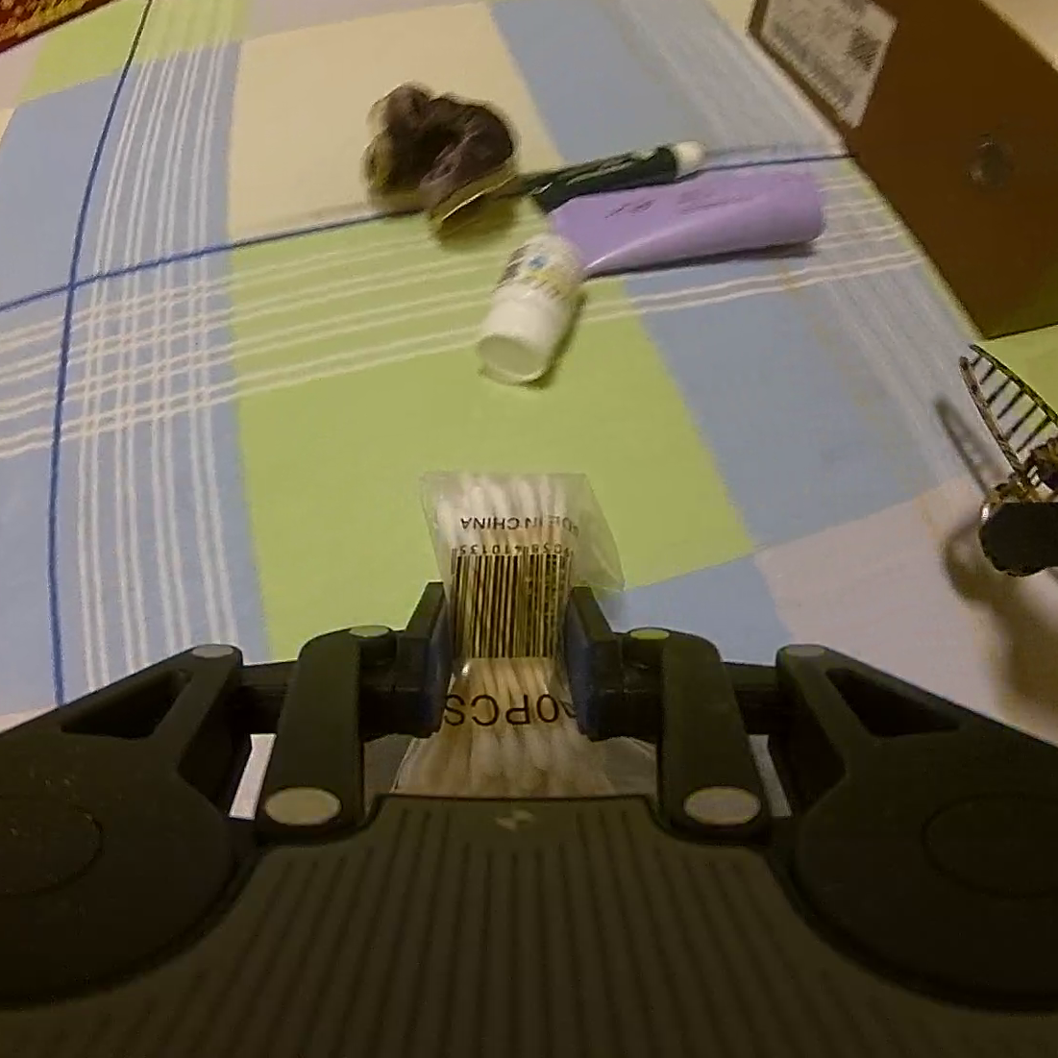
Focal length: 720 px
the depth move for the white cap located at <688, 157> to reach the open brown cardboard box located at <1038, 135>, relative to the camera, is closer
For horizontal centring in the image, the open brown cardboard box located at <1038, 135> has to move to the left.
The dark furry scrunchie sits, compared with the white cap located at <688, 157>, to the left in the photo.
The way the small white bottle must go, vertically in the frame, to land at the dark furry scrunchie is up.
Which way the open brown cardboard box located at <1038, 135> moves to reach the small white bottle, left or right in the image: left.
For the open brown cardboard box located at <1038, 135> versus the small white bottle in the camera frame, the vertical direction is up.
